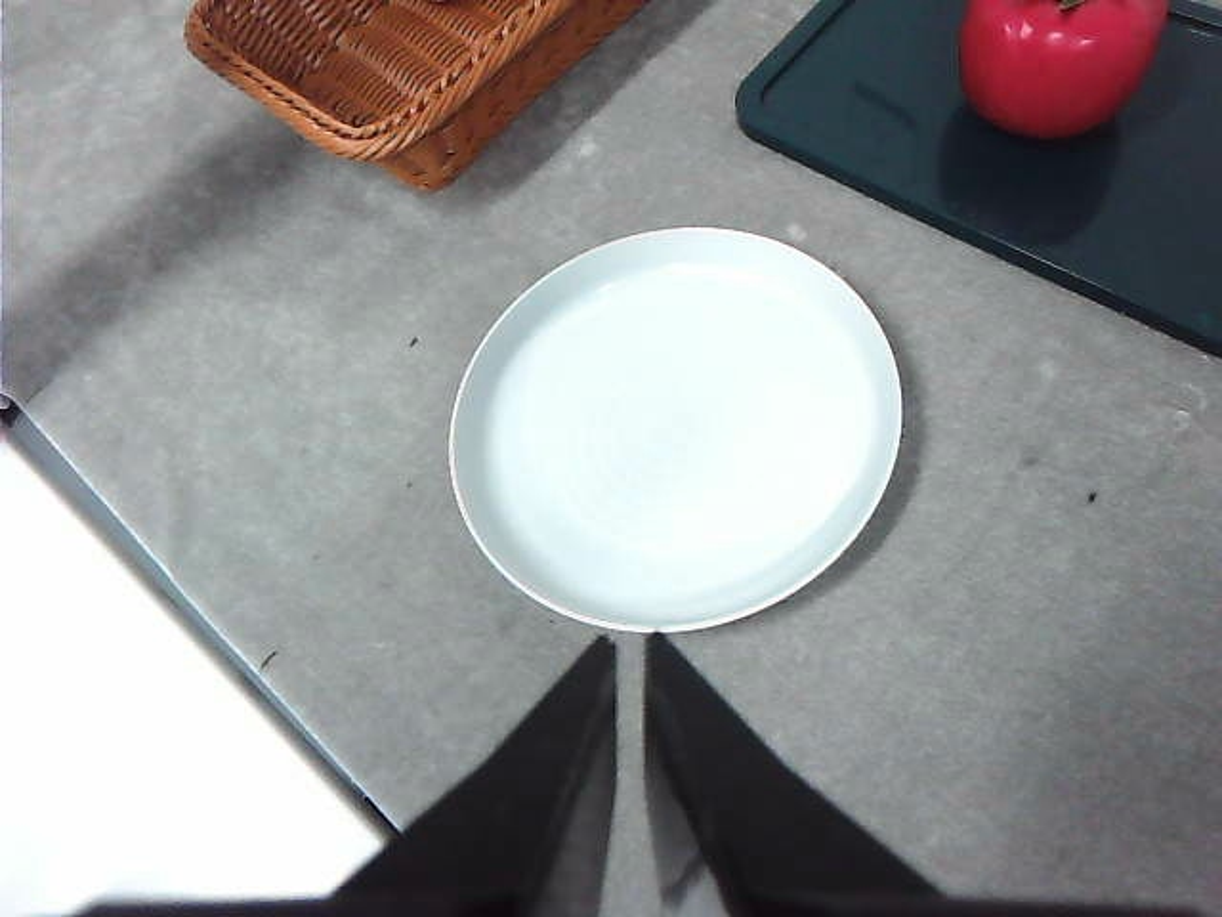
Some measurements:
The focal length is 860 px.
Should a person facing the camera turn left to look at the red tomato @ x=1051, y=67?
Answer: yes
Seen through the front of a slide of this image, which side holds the tray @ x=1110, y=211, right or left?
Answer: right
